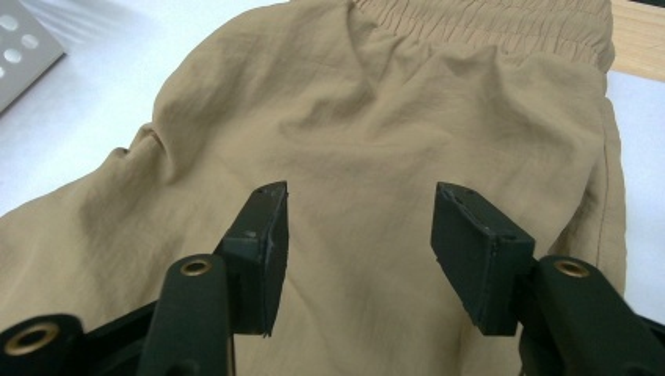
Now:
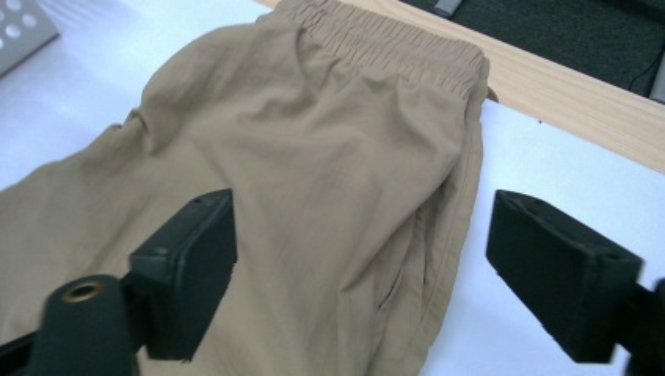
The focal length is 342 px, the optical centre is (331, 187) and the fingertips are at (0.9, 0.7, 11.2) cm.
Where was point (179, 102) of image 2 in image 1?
[203, 112]
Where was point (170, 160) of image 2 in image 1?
[195, 190]
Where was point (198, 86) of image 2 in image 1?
[226, 90]
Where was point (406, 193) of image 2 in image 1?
[538, 214]
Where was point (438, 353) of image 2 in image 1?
out of view
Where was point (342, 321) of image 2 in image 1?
out of view
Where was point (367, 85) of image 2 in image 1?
[448, 66]
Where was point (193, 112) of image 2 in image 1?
[221, 124]
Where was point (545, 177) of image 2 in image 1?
out of view
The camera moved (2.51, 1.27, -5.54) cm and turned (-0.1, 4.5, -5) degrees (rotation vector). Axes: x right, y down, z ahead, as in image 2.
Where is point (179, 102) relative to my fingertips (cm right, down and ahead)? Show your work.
Same point in image 1: (203, 112)
Lens distortion: small
Without the rotation = (203, 112) rotated by (0.1, -4.5, 5) degrees = (179, 96)
Parallax in y = 96 - 102 = -6 px, too small to triangulate
Depth by eye ≈ 22.1 cm
Right of the camera = (x - centre x) · depth / focal length = (179 - 331) · 22.1 / 342 = -9.8 cm
Down from the camera = (y - centre y) · depth / focal length = (102 - 187) · 22.1 / 342 = -5.5 cm
Offset = (right, down, depth) - fingertips = (-9.8, -5.5, 22.1) - (0.9, 0.7, 11.2) = (-10.7, -6.2, 10.9) cm
Is that point where the fingertips would close? no
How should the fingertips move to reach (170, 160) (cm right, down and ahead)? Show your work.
Same point in image 1: (195, 190)
Lens distortion: small
Without the rotation = (195, 190) rotated by (0.1, -4.5, 5) degrees = (163, 176)
Parallax in y = 176 - 160 = 16 px
Pixels from centre = 176 - 187 = -11 px
Depth = (focal length · move down - pixels from centre · move ahead) / parallax = (342 · 1.27 - (-11) · (-5.54)) / 16 = (434.34 - 60.94) / 16 = 373.4 / 16 = 23.3 cm
Right of the camera = (x - centre x) · depth / focal length = (170 - 331) · 23.3 / 342 = -11.0 cm
Down from the camera = (y - centre y) · depth / focal length = (160 - 187) · 23.3 / 342 = -1.8 cm
Offset = (right, down, depth) - fingertips = (-11.0, -1.8, 23.3) - (0.9, 0.7, 11.2) = (-11.9, -2.5, 12.1) cm
Is that point where the fingertips would close? no
